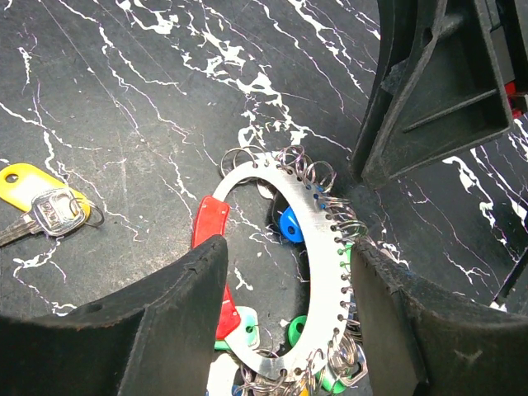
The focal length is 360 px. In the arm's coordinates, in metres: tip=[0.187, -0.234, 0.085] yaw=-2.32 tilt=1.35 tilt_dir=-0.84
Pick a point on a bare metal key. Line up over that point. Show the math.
Bare metal key: pixel (55, 216)
Going straight down, the gripper lands at: (243, 282)
Offset right in the image ≈ -0.102 m
Offset up in the image ≈ 0.023 m
Image right, in the arm's axes = (cos(yaw), sin(yaw)) = (cos(-2.32), sin(-2.32)) = (-0.681, -0.732)
Image up, in the arm's axes = (-sin(yaw), cos(yaw)) = (0.732, -0.681)
Move = offset right * image right + offset up * image up = -0.102 * (-0.681, -0.732) + 0.023 * (0.732, -0.681) = (0.086, 0.059) m
Goal = tip + move = (0.187, -0.234) + (0.086, 0.059) = (0.273, -0.175) m
Distance to move = sqrt(0.086^2 + 0.059^2) = 0.104 m
Lined up before moving (within 0.02 m)? 0.104 >= 0.02, so no
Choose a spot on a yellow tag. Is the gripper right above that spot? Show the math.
Yellow tag: pixel (21, 181)
Going straight down, the gripper lands at: (243, 282)
Offset right in the image ≈ -0.123 m
Offset up in the image ≈ 0.040 m
Image right, in the arm's axes = (cos(yaw), sin(yaw)) = (cos(-2.32), sin(-2.32)) = (-0.681, -0.732)
Image up, in the arm's axes = (-sin(yaw), cos(yaw)) = (0.732, -0.681)
Move = offset right * image right + offset up * image up = -0.123 * (-0.681, -0.732) + 0.040 * (0.732, -0.681) = (0.113, 0.063) m
Goal = tip + move = (0.187, -0.234) + (0.113, 0.063) = (0.300, -0.171) m
Distance to move = sqrt(0.113^2 + 0.063^2) = 0.129 m
Lined up (within 0.02 m)? 0.129 >= 0.02, so no
